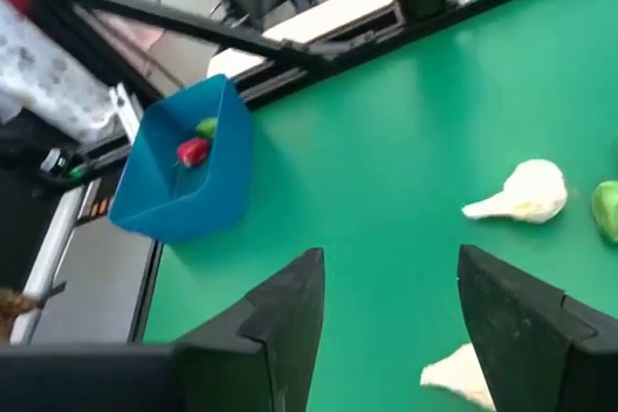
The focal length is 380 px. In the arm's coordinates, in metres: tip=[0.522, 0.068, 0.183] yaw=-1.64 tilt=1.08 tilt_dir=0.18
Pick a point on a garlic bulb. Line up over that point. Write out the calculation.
Garlic bulb: at (530, 200)
Going straight down, the gripper lands at: (476, 378)
Offset right in the image ≈ 0.058 m
Offset up in the image ≈ 0.105 m
Image right, in the arm's axes = (cos(yaw), sin(yaw)) = (cos(-1.64), sin(-1.64)) = (-0.069, -0.998)
Image up, in the arm's axes = (-sin(yaw), cos(yaw)) = (0.998, -0.069)
Move = offset right × image right + offset up × image up = 0.058 × (-0.069, -0.998) + 0.105 × (0.998, -0.069) = (0.101, -0.065) m
Target = tip + move = (0.522, 0.068) + (0.101, -0.065) = (0.623, 0.003) m
Distance to move = √(0.101² + (-0.065)²) = 0.120 m
Already lined up (within 0.02 m)? 0.120 ≥ 0.02, so no
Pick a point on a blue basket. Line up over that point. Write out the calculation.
Blue basket: at (177, 203)
Going straight down, the gripper lands at: (476, 378)
Offset right in the image ≈ -0.234 m
Offset up in the image ≈ 0.162 m
Image right, in the arm's axes = (cos(yaw), sin(yaw)) = (cos(-1.64), sin(-1.64)) = (-0.069, -0.998)
Image up, in the arm's axes = (-sin(yaw), cos(yaw)) = (0.998, -0.069)
Move = offset right × image right + offset up × image up = -0.234 × (-0.069, -0.998) + 0.162 × (0.998, -0.069) = (0.178, 0.222) m
Target = tip + move = (0.522, 0.068) + (0.178, 0.222) = (0.700, 0.290) m
Distance to move = √(0.178² + 0.222²) = 0.285 m
Already lined up (within 0.02 m)? 0.285 ≥ 0.02, so no
